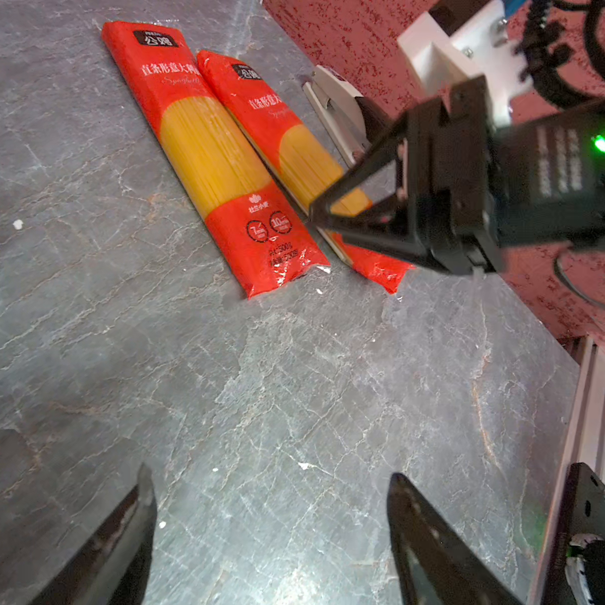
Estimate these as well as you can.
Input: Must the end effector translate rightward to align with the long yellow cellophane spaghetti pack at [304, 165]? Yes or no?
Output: yes
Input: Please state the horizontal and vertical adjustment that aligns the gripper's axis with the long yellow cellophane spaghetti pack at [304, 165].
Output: 0.036 metres right and 0.048 metres up
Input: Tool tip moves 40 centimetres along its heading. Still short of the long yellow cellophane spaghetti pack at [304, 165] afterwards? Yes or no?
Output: no
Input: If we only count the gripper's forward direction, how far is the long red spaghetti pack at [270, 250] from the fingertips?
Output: around 0.203 metres
